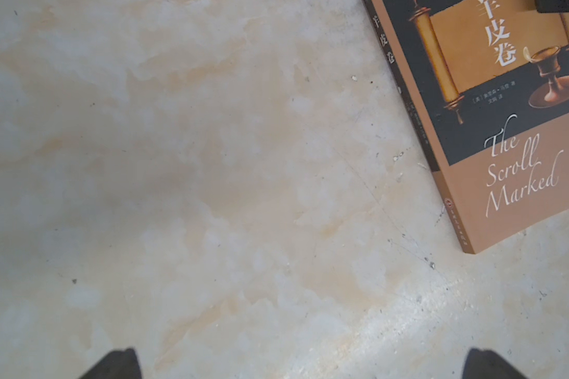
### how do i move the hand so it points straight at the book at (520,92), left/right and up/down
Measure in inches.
right: 6.7in; up: 0.3in

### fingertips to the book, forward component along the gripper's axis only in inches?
around 7.0in

